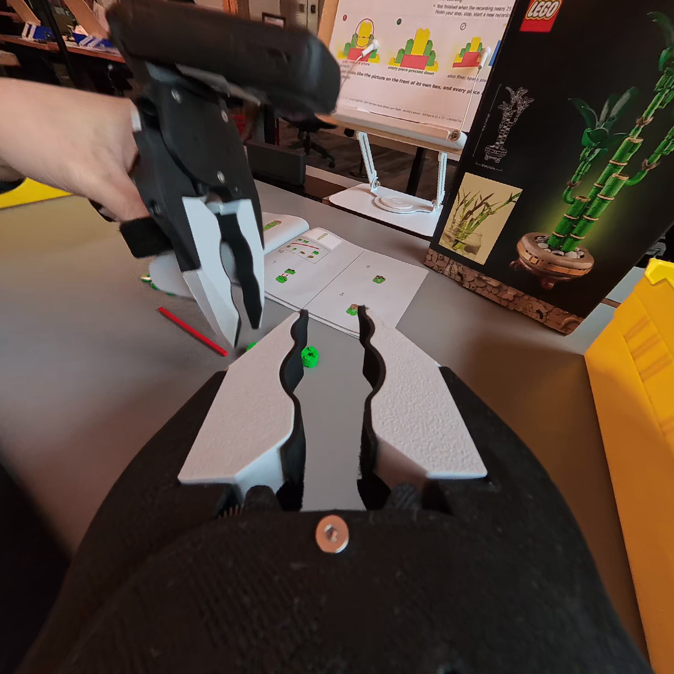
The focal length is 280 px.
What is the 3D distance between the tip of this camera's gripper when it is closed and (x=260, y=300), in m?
0.102

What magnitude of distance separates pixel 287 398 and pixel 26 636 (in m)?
0.148

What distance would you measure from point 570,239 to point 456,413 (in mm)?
299

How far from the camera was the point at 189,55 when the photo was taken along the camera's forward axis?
137 mm

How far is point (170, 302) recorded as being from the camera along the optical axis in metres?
0.288

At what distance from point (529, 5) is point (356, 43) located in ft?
0.856

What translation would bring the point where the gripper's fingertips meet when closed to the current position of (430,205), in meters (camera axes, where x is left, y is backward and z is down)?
(-0.187, -0.406, -0.247)

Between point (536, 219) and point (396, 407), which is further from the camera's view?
point (536, 219)

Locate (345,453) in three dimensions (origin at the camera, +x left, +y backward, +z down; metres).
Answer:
(-0.006, -0.197, 0.081)

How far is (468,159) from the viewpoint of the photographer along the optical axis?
1.004 ft

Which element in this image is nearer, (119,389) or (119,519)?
(119,519)

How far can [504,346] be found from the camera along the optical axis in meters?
0.294

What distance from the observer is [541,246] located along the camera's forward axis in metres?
0.293

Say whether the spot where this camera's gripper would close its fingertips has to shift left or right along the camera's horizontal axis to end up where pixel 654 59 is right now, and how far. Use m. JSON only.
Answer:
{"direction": "right", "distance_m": 0.227}

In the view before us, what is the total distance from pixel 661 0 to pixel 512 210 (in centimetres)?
14.6

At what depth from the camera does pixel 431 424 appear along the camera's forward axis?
0.075 meters

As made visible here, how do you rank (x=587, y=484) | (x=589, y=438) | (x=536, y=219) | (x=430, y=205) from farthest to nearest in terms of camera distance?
(x=430, y=205) → (x=536, y=219) → (x=589, y=438) → (x=587, y=484)

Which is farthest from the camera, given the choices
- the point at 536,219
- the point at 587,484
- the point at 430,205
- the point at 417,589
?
the point at 430,205

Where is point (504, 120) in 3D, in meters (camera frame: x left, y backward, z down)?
(-0.161, -0.271, -0.207)

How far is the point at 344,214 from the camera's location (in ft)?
1.636

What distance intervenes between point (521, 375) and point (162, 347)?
32.7 centimetres

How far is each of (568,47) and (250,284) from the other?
0.316 m

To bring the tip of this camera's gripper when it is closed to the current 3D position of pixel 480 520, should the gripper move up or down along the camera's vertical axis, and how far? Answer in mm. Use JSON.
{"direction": "down", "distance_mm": 49}

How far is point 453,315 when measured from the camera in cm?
32.3

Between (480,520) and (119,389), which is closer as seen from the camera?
(480,520)

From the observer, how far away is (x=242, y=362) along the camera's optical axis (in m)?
0.098

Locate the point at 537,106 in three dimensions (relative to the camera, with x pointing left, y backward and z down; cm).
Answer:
(-17.9, -25.1, -20.4)
